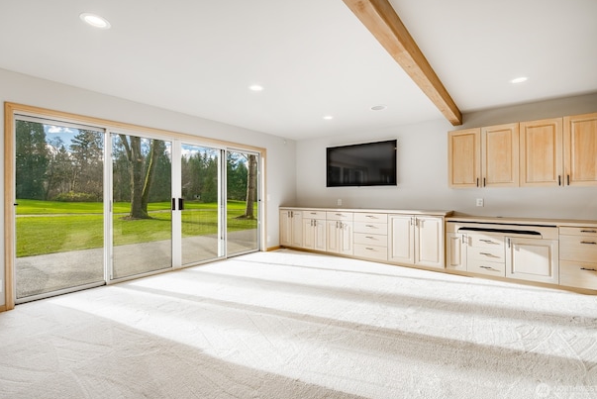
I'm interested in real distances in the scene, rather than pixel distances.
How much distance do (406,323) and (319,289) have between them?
3.89 ft

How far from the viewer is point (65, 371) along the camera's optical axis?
1.87 m

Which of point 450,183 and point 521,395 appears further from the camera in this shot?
point 450,183

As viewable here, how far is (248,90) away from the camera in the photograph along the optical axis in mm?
3452

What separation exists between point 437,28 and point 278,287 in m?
3.15

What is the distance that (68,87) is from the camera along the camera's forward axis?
3.25 meters

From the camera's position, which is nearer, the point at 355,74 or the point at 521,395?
the point at 521,395

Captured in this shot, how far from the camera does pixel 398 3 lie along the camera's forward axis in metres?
1.95

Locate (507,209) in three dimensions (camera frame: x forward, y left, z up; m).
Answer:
(4.33, -3.14, -0.15)

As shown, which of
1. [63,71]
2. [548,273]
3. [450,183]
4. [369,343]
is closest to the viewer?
[369,343]

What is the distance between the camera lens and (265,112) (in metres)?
4.38

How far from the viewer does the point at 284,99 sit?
3800 millimetres

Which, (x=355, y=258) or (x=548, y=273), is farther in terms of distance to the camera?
(x=355, y=258)

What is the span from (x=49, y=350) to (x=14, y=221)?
5.34 ft

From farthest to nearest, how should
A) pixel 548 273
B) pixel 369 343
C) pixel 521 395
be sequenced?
pixel 548 273 → pixel 369 343 → pixel 521 395

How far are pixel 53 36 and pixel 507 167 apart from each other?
531cm

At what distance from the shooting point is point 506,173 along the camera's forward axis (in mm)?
4039

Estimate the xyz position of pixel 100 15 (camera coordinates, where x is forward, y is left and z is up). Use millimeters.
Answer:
(1983, 1429, 1327)

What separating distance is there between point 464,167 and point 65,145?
5.48 m

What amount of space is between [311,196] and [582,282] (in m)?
4.47

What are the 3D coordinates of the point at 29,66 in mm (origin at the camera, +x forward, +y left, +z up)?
(2753, 2709, 1333)

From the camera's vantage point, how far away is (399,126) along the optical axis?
17.3ft

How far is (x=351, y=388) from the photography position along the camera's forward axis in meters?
1.75
